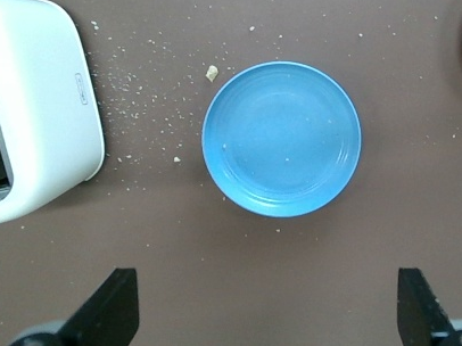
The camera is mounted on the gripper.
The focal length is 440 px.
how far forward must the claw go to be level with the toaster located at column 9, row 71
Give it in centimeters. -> In the pointing direction, the distance still to close between the jaws and the toaster located at column 9, row 71 is 24.1 centimeters.
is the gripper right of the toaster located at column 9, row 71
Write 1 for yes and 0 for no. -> 1
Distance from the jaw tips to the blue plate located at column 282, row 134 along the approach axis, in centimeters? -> The forward offset of the blue plate located at column 282, row 134 from the gripper's fingertips along the tool axis is 40.5 centimeters.
